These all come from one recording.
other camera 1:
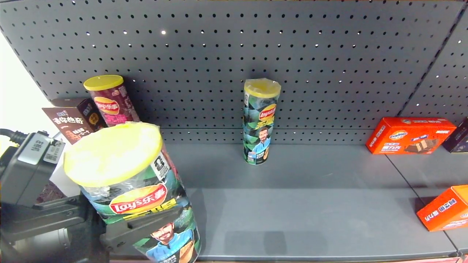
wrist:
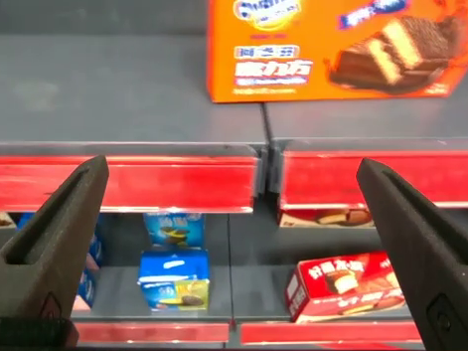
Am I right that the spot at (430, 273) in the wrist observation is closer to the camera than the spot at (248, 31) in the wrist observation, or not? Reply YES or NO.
YES.
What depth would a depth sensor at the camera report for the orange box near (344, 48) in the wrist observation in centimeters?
Roughly 21.2 cm.
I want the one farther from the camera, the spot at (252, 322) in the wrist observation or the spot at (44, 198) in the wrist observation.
The spot at (252, 322) in the wrist observation.
